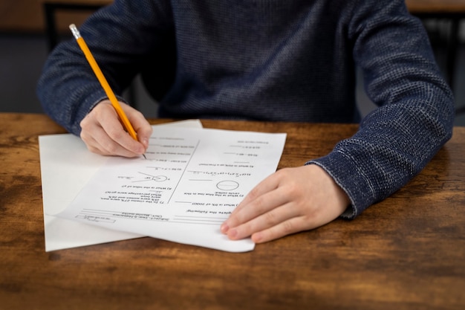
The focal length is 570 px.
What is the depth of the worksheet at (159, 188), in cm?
81.2
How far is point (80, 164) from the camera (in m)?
0.832
